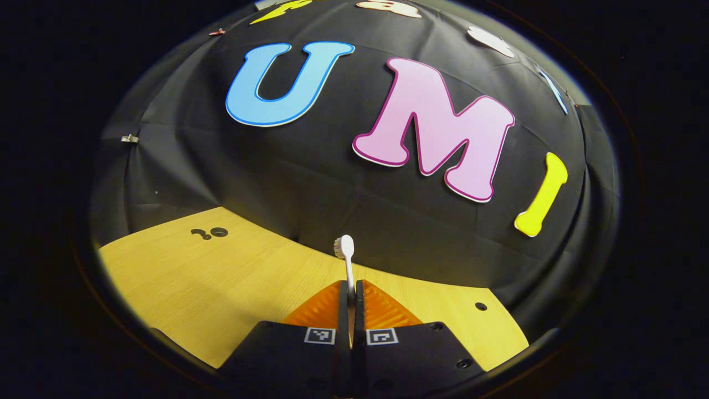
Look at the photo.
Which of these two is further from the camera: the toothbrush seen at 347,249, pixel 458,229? Pixel 458,229.
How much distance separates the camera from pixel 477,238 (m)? 0.372 m.
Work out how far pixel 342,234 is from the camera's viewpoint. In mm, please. 435 mm.
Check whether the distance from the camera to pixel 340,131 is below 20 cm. No.
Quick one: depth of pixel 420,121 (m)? 0.293 m.
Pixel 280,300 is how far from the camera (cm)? 27.4 cm.
